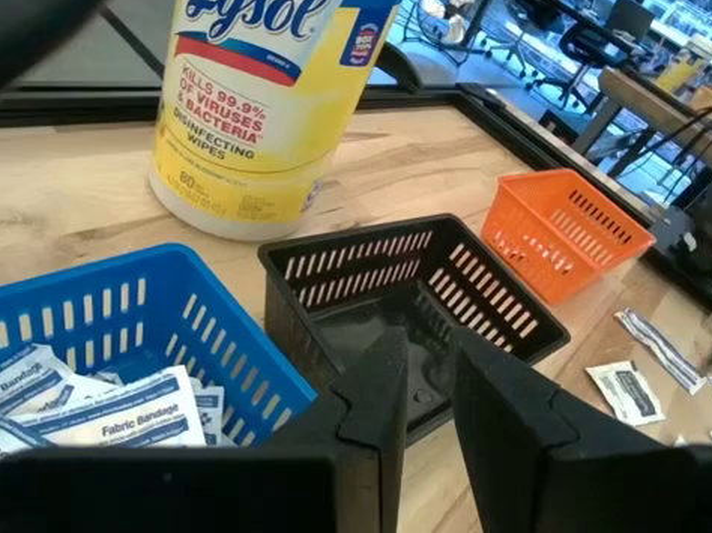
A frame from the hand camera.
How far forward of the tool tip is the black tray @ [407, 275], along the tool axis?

226 millimetres.

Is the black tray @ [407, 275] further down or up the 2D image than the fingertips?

Up.

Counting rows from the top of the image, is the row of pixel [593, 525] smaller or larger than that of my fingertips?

Larger.

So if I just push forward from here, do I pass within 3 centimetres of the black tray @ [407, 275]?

No.

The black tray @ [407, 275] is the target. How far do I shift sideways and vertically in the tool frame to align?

Right by 4 millimetres / down by 68 millimetres.

